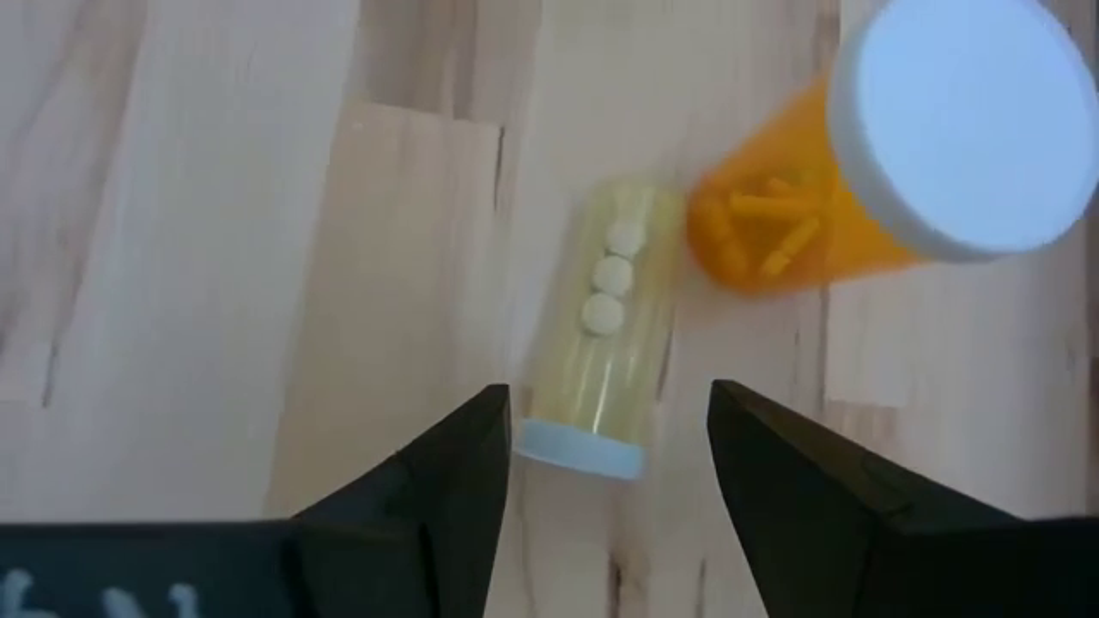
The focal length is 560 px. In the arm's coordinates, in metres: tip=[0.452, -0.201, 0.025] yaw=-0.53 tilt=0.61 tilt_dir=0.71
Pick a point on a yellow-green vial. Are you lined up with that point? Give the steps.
Yellow-green vial: pixel (605, 327)
Where the gripper would land if it went straight down: (580, 413)
Gap right in the image ≈ 0.006 m
Gap up in the image ≈ 0.021 m
Image right, in the arm's axes = (cos(yaw), sin(yaw)) = (cos(-0.53), sin(-0.53)) = (0.863, -0.506)
Image up, in the arm's axes = (-sin(yaw), cos(yaw)) = (0.506, 0.863)
Move = gap right * image right + gap up * image up = 0.006 * (0.863, -0.506) + 0.021 * (0.506, 0.863) = (0.016, 0.015) m
Target = tip + move = (0.452, -0.201) + (0.016, 0.015) = (0.468, -0.186) m
Distance to move = sqrt(0.016^2 + 0.015^2) = 0.022 m
Lined up (within 0.02 m)? 0.022 >= 0.02, so no
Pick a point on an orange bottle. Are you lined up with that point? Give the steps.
Orange bottle: pixel (807, 217)
Where the gripper would land if it went straight down: (580, 413)
Gap right in the image ≈ 0.028 m
Gap up in the image ≈ 0.033 m
Image right, in the arm's axes = (cos(yaw), sin(yaw)) = (cos(-0.53), sin(-0.53)) = (0.863, -0.506)
Image up, in the arm's axes = (-sin(yaw), cos(yaw)) = (0.506, 0.863)
Move = gap right * image right + gap up * image up = 0.028 * (0.863, -0.506) + 0.033 * (0.506, 0.863) = (0.041, 0.014) m
Target = tip + move = (0.452, -0.201) + (0.041, 0.014) = (0.493, -0.187) m
Distance to move = sqrt(0.041^2 + 0.014^2) = 0.043 m
Lined up (within 0.02 m)? 0.043 >= 0.02, so no
